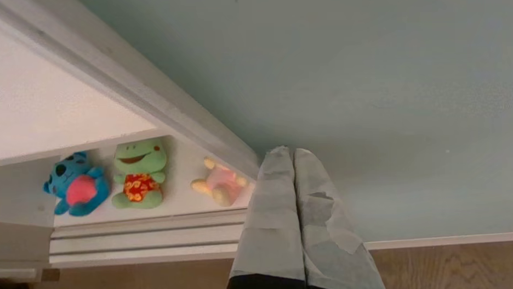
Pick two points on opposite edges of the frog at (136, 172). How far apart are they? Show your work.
Physical size ≈ 11.9 cm
Opposite edges: (118, 172), (165, 174)
Apparent size = √((165 − 118)² + (174 − 172)²) = 47 px
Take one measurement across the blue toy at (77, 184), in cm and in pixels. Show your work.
Physical size ≈ 13.5 cm
Opposite edges: (56, 195), (103, 173)
Apparent size = √((103 − 56)² + (195 − 173)²) = 52 px
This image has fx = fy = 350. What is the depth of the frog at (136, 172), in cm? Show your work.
Distance from the camera = focal length × physical size ÷ apparent size = 350 × 11.9 ÷ 47 = 88.6 cm
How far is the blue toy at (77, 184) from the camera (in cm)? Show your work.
Distance from the camera = focal length × physical size ÷ apparent size = 350 × 13.5 ÷ 52 = 90.9 cm
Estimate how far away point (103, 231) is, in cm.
92.6
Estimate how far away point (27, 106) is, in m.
0.405
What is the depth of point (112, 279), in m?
0.967
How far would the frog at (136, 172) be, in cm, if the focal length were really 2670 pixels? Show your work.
Distance from the camera = focal length × physical size ÷ apparent size = 2670 × 11.9 ÷ 47 = 676.0 cm
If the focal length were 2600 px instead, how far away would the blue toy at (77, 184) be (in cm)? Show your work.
Distance from the camera = focal length × physical size ÷ apparent size = 2600 × 13.5 ÷ 52 = 675.0 cm
